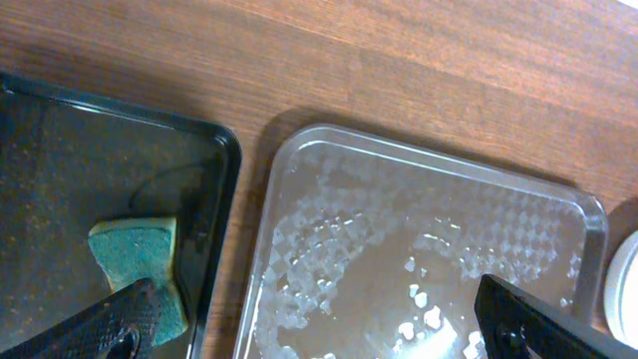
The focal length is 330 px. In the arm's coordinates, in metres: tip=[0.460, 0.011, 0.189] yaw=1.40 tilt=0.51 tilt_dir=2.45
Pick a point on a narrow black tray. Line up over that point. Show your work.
Narrow black tray: pixel (107, 159)
Where the gripper would land: (258, 214)
Offset right in the image ≈ -0.116 m
Offset up in the image ≈ 0.046 m
Image right, in the arm's axes = (cos(yaw), sin(yaw)) = (cos(1.40), sin(1.40)) = (0.170, 0.985)
Image up, in the arm's axes = (-sin(yaw), cos(yaw)) = (-0.985, 0.170)
Move = offset right * image right + offset up * image up = -0.116 * (0.170, 0.985) + 0.046 * (-0.985, 0.170) = (-0.065, -0.106) m
Target = tip + move = (0.460, 0.011) + (-0.065, -0.106) = (0.395, -0.095) m
Length of the move = sqrt((-0.065)^2 + (-0.106)^2) = 0.124 m
Lined up to begin with (within 0.02 m)? 0.124 >= 0.02, so no
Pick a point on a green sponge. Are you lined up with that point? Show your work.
Green sponge: pixel (132, 243)
Where the gripper would land: (258, 214)
Offset right in the image ≈ -0.093 m
Offset up in the image ≈ -0.015 m
Image right, in the arm's axes = (cos(yaw), sin(yaw)) = (cos(1.40), sin(1.40)) = (0.170, 0.985)
Image up, in the arm's axes = (-sin(yaw), cos(yaw)) = (-0.985, 0.170)
Move = offset right * image right + offset up * image up = -0.093 * (0.170, 0.985) + (-0.015) * (-0.985, 0.170) = (-0.001, -0.094) m
Target = tip + move = (0.460, 0.011) + (-0.001, -0.094) = (0.459, -0.083) m
Length of the move = sqrt((-0.001)^2 + (-0.094)^2) = 0.094 m
Lined up (within 0.02 m)? 0.094 >= 0.02, so no
